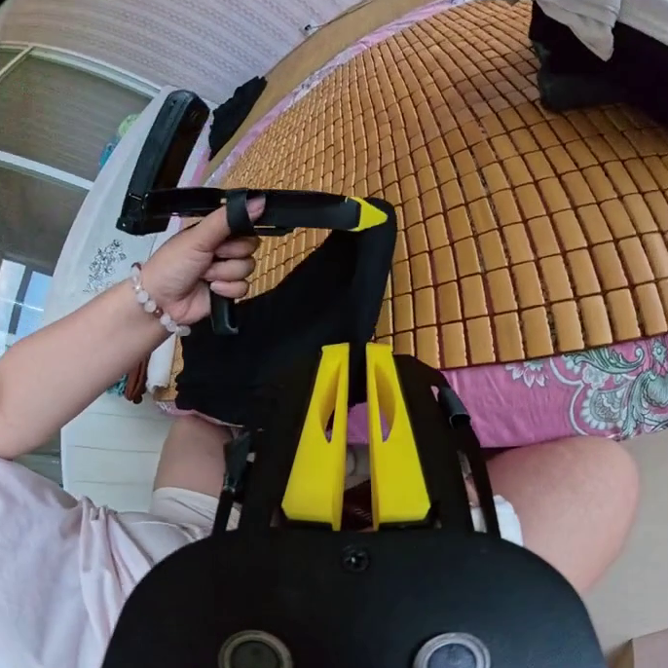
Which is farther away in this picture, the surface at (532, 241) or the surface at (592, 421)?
the surface at (532, 241)
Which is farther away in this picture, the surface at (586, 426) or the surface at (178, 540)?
the surface at (178, 540)
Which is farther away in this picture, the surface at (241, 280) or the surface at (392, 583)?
the surface at (241, 280)
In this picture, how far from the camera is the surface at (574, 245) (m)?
approx. 0.175 m
